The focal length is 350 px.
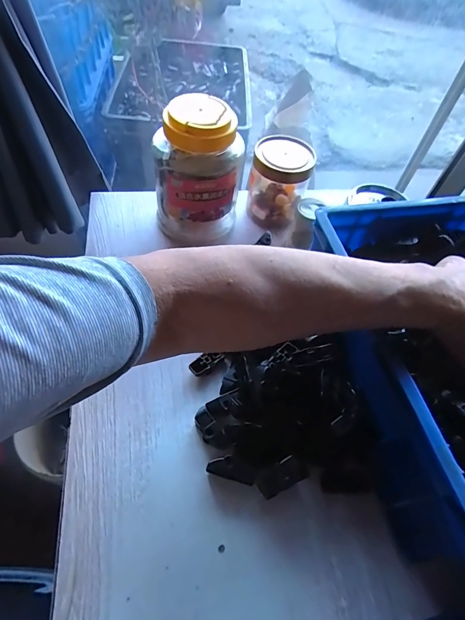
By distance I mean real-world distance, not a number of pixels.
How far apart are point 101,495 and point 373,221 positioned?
409 millimetres

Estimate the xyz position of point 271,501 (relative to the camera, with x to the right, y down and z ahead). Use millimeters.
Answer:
(38, 185, 342)

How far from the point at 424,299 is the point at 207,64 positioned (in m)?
1.427

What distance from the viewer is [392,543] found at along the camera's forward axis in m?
0.323

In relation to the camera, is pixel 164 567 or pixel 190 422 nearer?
pixel 164 567

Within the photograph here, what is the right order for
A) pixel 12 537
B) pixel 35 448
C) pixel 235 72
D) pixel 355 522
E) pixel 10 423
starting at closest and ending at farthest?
pixel 10 423 < pixel 355 522 < pixel 12 537 < pixel 35 448 < pixel 235 72

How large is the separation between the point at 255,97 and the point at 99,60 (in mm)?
1700

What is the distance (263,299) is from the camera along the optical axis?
10.17 inches

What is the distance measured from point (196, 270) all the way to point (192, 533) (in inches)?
9.54

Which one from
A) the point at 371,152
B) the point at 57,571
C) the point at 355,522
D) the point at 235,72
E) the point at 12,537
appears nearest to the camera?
the point at 57,571

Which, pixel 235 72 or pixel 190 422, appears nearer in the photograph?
pixel 190 422

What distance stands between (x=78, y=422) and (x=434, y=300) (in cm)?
34.9

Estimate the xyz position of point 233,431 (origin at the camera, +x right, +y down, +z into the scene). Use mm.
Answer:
(1, 126, 366)

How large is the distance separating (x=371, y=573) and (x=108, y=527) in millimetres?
238

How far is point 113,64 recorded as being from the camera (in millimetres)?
1178

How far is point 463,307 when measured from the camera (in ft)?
0.923

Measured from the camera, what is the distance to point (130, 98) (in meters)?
1.100

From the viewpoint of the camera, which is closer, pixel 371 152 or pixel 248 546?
pixel 248 546

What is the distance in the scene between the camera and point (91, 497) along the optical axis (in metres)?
0.331

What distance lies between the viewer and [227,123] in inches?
16.16

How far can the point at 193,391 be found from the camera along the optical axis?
39.7cm

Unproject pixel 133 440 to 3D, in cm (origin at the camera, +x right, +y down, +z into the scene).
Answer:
(-10.1, 13.4, 36.2)

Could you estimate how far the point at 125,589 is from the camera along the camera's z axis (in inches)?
11.60
